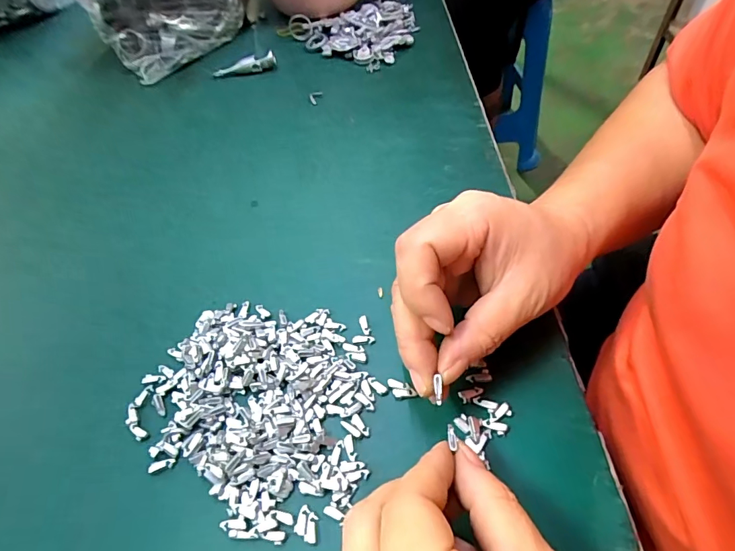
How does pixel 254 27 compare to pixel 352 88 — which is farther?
pixel 254 27

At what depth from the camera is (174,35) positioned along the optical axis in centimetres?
46.2

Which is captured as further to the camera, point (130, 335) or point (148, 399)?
point (130, 335)

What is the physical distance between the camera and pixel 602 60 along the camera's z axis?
158.1 centimetres

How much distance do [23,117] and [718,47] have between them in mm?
558

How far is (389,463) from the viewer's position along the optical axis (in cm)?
21.6

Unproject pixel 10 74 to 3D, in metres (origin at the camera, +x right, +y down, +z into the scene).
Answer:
(-0.395, -0.222, 0.491)

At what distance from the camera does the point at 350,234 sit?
0.312m

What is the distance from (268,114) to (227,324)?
0.229 m

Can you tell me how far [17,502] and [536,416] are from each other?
261 mm

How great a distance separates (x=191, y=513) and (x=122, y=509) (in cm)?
3.5

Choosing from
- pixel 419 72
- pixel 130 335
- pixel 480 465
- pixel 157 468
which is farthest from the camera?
pixel 419 72

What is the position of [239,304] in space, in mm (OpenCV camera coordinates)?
(-81, 18, 280)

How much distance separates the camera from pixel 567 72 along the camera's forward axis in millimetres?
1540

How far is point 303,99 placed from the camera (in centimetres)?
41.8

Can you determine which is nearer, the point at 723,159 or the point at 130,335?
the point at 723,159

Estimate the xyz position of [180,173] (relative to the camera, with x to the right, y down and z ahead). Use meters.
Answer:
(-0.154, -0.084, 0.366)

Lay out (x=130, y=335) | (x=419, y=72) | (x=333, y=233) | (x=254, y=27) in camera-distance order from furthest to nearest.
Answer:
(x=254, y=27), (x=419, y=72), (x=333, y=233), (x=130, y=335)

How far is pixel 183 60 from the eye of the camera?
0.466 metres

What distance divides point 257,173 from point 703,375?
0.315 meters

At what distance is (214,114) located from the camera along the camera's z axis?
1.364 feet

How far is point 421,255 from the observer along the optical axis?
184mm

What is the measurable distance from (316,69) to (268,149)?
0.130 metres
